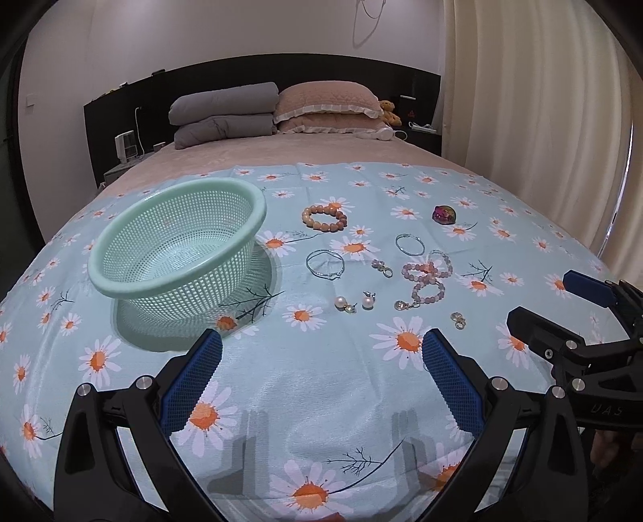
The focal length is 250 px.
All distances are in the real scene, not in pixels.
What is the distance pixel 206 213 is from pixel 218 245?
0.051m

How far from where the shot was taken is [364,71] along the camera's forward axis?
4.666 feet

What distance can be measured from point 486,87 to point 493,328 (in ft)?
5.167

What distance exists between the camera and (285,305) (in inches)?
9.33

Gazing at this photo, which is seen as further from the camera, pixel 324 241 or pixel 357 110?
pixel 357 110

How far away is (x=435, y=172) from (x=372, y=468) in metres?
0.748

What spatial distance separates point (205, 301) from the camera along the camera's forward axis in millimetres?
198

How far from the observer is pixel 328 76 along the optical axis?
55.45 inches

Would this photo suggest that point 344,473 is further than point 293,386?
No

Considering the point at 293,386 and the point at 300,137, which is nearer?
the point at 293,386

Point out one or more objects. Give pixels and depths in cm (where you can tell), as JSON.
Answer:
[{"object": "iridescent brooch", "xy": [444, 213], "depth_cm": 39.0}, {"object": "tan bead bracelet", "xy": [324, 217]}, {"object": "empty mint-green mesh basket", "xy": [177, 241]}]

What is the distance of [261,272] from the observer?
273mm

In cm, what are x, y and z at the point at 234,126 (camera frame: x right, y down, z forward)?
(-47.8, -74.1, 115.2)

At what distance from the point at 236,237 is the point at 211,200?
0.486ft

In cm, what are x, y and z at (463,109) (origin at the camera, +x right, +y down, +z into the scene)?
(94.3, -101.0, 121.9)

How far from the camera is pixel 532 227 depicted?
40.2cm

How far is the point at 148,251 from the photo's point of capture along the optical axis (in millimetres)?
278

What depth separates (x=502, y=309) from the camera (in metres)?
0.229
